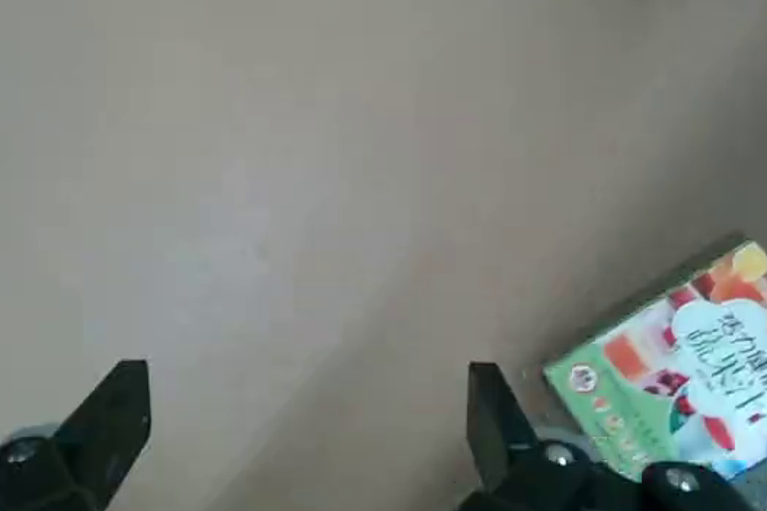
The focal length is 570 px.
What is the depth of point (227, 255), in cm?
62.2
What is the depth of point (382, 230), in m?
0.60
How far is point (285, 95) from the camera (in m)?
0.62
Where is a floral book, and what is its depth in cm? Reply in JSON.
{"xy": [690, 370], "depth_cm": 54.3}
